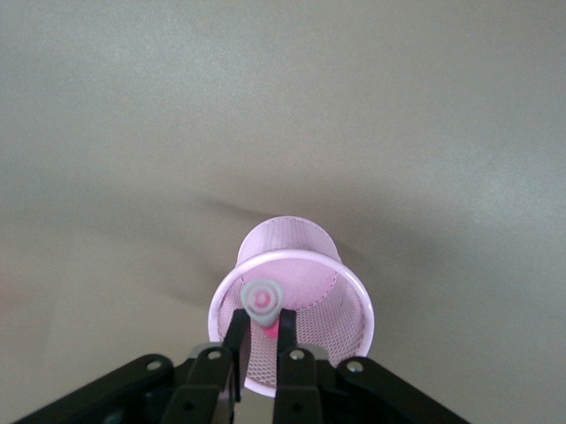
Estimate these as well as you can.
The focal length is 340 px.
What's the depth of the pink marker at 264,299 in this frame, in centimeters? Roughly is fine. Approx. 15 cm
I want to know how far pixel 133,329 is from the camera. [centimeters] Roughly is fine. Approx. 29 cm
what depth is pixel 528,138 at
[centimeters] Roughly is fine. Approx. 26 cm
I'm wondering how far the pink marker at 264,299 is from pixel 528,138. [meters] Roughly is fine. Approx. 0.24 m
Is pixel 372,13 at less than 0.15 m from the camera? No
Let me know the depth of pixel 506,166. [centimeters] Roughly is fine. Approx. 26 cm
